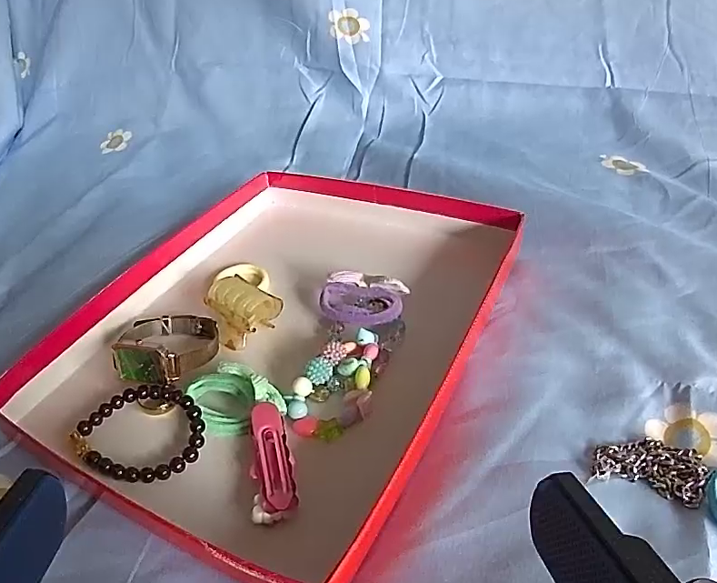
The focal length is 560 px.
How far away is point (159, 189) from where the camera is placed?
0.533 metres

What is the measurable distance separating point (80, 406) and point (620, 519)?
271 mm

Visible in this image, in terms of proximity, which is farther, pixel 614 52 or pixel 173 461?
pixel 614 52

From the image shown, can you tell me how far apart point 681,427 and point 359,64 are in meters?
0.486

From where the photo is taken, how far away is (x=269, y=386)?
261mm

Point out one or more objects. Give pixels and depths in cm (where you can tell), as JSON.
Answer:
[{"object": "silver chain", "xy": [652, 469]}, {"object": "red tray", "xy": [410, 462], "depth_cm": 21.4}]

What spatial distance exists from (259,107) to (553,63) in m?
0.333

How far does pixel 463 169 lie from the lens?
0.466 m

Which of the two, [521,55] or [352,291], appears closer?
[352,291]

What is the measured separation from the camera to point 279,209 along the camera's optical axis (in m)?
0.444

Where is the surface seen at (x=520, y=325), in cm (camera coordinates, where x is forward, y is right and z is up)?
(31.4, 9.4, -1.9)

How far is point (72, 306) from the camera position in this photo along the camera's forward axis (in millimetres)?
348

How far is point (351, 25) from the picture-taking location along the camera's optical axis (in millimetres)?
573

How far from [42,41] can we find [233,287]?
2.283 feet

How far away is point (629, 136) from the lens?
490 mm

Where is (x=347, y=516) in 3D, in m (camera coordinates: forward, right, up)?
(0.214, -0.003, -0.091)

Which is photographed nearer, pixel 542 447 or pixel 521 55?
pixel 542 447

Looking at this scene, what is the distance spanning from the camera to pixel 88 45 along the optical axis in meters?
0.685
